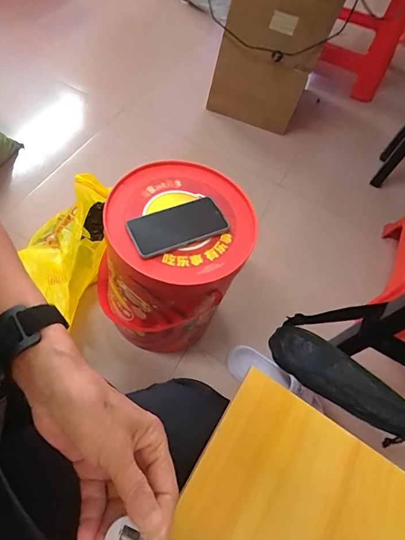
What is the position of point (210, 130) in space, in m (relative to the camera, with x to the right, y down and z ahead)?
(0.026, -0.515, 1.347)

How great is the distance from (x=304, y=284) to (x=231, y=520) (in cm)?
106.8

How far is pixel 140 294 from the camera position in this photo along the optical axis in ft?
2.122

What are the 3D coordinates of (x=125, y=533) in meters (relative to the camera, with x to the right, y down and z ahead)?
(-0.049, 0.162, 0.249)

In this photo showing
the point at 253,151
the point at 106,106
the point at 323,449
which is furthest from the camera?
the point at 106,106

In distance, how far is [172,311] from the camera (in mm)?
663

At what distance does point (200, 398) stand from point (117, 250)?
279mm

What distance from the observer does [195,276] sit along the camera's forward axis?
58.8cm

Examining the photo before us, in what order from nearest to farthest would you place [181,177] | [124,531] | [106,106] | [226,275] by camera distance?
1. [124,531]
2. [226,275]
3. [181,177]
4. [106,106]

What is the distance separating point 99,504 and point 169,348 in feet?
1.938

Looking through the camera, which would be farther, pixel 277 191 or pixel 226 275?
pixel 277 191

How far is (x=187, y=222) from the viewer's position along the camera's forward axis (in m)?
0.631

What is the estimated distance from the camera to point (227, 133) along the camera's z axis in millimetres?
1271

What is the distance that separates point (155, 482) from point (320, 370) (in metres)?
0.530

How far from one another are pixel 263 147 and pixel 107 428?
3.792 ft

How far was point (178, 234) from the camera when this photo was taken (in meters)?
0.612

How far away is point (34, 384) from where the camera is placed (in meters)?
0.255

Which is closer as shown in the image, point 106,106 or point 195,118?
point 195,118

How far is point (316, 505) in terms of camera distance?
0.326m

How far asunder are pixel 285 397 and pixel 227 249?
0.307 metres

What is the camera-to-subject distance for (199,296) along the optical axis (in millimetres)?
626

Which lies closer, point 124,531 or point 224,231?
point 124,531

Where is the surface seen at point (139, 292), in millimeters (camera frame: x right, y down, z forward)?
(-109, 35, 640)
